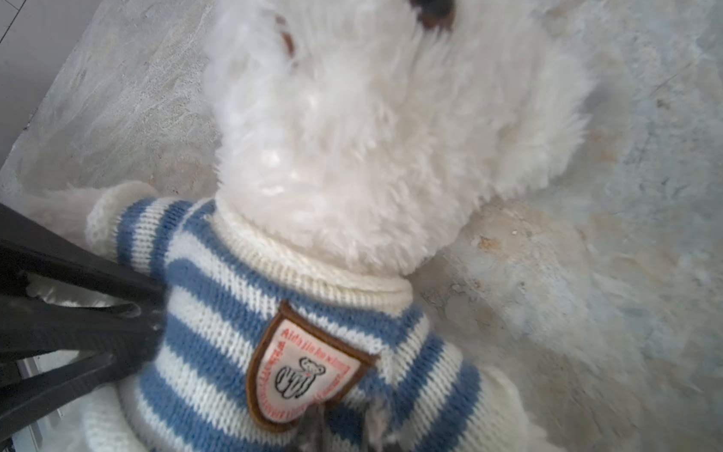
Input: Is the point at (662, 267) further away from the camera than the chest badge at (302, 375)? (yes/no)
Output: Yes
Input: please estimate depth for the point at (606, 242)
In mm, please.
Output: Close to 128 millimetres.
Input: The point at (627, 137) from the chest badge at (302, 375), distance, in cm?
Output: roughly 16.2 centimetres
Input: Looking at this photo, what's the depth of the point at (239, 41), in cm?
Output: 8.4 centimetres.
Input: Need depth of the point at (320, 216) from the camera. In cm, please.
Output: Close to 8.5 centimetres.
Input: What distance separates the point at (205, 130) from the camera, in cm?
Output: 24.0 centimetres, roughly.
